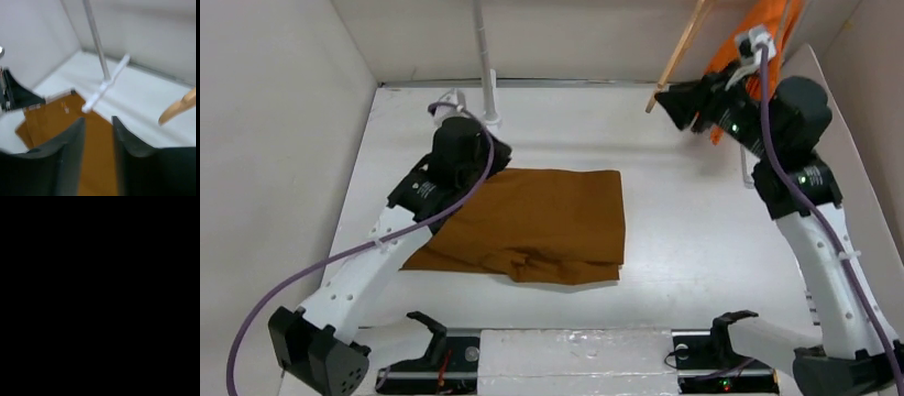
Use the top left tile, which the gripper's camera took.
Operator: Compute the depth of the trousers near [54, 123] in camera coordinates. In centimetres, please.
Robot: 64.9 centimetres
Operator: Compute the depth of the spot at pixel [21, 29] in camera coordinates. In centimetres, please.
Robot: 75.3 centimetres
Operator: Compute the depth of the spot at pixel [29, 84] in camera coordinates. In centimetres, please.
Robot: 88.2 centimetres
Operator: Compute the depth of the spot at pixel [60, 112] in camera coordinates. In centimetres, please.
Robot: 68.2 centimetres
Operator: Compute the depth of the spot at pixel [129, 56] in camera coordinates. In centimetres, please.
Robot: 77.5 centimetres
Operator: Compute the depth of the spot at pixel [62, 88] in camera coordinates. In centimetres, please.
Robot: 82.1 centimetres
